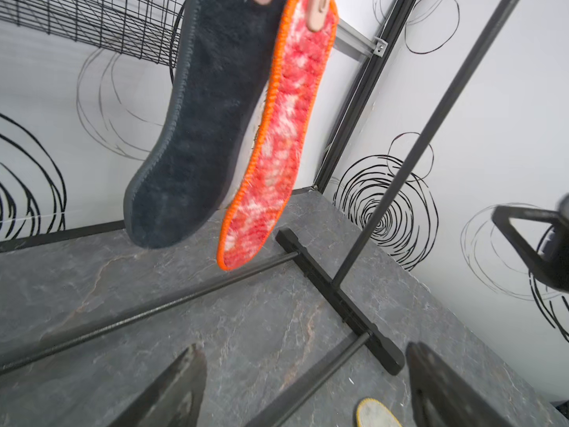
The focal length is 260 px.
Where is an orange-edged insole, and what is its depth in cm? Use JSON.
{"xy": [301, 48], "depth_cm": 16.7}
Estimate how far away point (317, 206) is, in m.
0.727
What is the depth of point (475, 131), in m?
0.576
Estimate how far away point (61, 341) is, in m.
0.285
